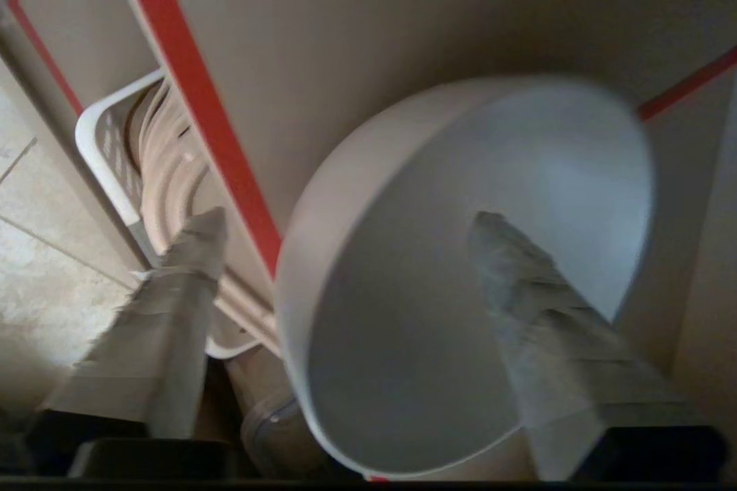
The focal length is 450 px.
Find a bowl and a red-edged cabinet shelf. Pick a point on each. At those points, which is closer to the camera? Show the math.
Bowl: pixel (463, 287), depth ≈ 15.9 cm
Red-edged cabinet shelf: pixel (203, 116), depth ≈ 12.8 cm
Comparison: 12.8 < 15.9
Answer: red-edged cabinet shelf
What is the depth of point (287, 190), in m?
0.147
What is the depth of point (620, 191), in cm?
12.8
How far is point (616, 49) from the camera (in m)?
0.185
